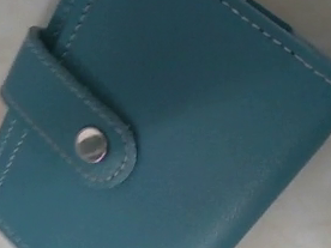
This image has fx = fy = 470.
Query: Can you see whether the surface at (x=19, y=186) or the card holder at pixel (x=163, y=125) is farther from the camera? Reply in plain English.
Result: Out of the surface at (x=19, y=186) and the card holder at pixel (x=163, y=125), the one further from the camera is the surface at (x=19, y=186).
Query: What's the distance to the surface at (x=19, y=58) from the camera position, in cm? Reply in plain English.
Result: The estimated depth of the surface at (x=19, y=58) from the camera is 13.7 centimetres.
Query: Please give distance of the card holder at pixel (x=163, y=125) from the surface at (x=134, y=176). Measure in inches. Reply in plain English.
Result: The distance from the card holder at pixel (x=163, y=125) to the surface at (x=134, y=176) is 0.7 inches.
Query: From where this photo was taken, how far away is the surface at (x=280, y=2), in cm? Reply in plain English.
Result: The camera sees the surface at (x=280, y=2) at a depth of 11.9 centimetres.
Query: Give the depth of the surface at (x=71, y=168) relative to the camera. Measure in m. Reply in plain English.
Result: Looking through the camera, the surface at (x=71, y=168) is about 0.137 metres away.
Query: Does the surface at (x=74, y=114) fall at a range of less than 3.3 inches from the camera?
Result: No.
